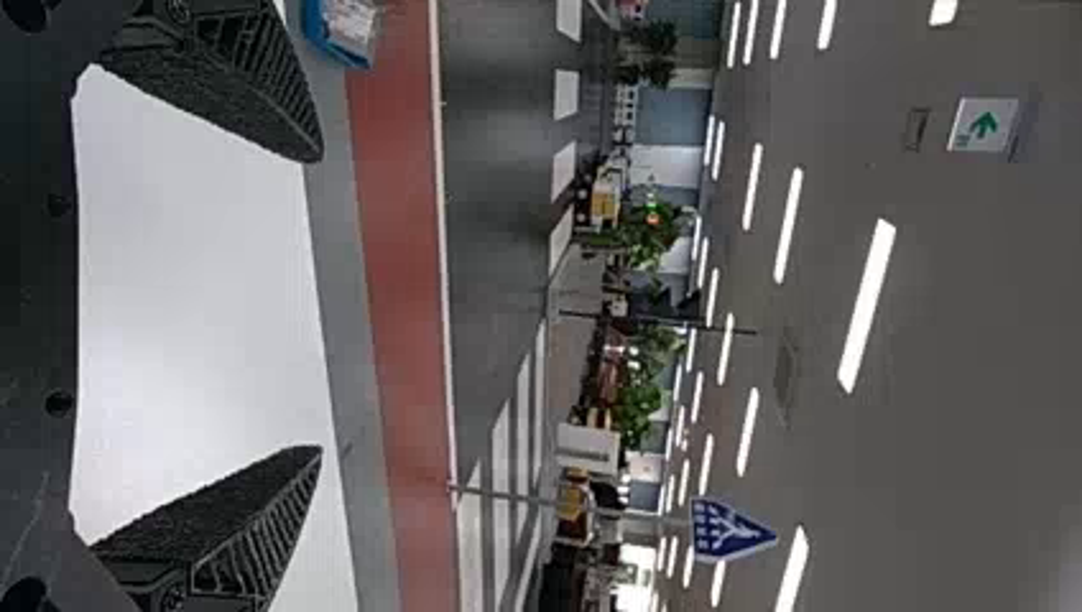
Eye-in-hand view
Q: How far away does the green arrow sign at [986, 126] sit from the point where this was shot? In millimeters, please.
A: Somewhere near 2431 millimeters.
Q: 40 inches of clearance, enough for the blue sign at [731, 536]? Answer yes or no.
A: yes
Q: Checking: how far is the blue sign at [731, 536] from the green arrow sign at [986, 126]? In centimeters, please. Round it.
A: It comes to 242 centimeters.
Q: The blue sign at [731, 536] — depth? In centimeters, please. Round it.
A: Around 315 centimeters.
